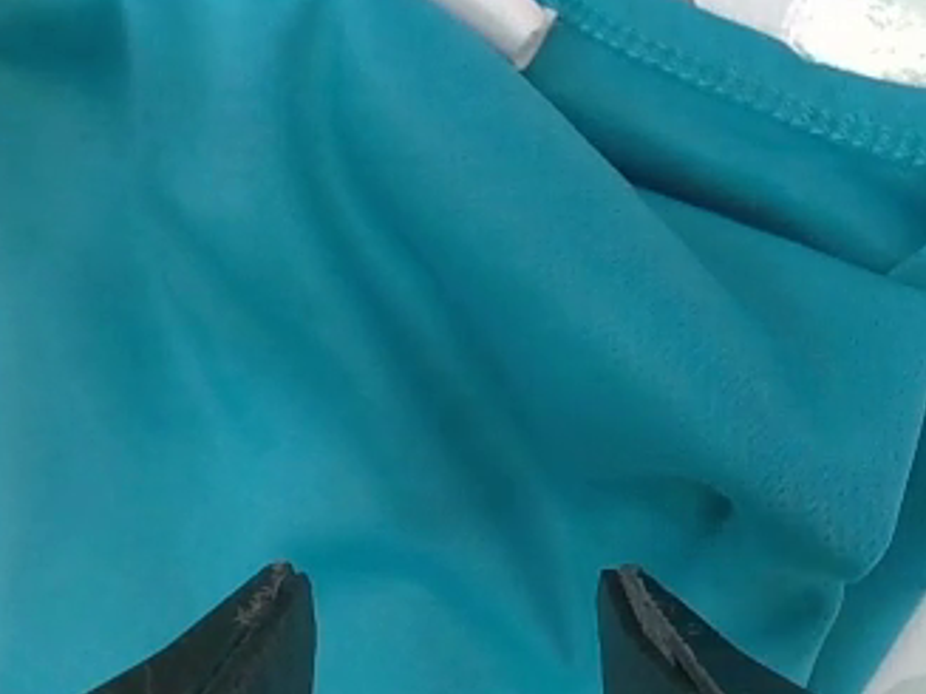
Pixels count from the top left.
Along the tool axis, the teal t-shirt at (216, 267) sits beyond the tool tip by 7 centimetres.
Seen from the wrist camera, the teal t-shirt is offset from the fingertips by 4 centimetres left.
